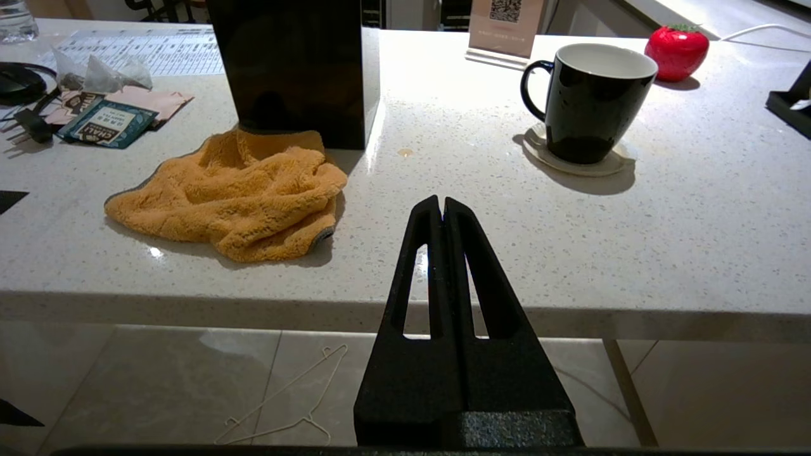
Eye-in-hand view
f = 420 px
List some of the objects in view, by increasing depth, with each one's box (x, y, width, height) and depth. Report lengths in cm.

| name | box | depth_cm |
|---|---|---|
| orange cloth | [105, 129, 242, 133] | 33.1 |
| black mug | [520, 44, 138, 120] | 37.5 |
| black box | [207, 0, 173, 149] | 38.5 |
| green tea packet | [56, 98, 102, 51] | 45.4 |
| white coaster | [523, 122, 114, 55] | 45.5 |
| pink tea packet | [46, 86, 148, 44] | 50.6 |
| red apple | [644, 25, 65, 57] | 57.4 |

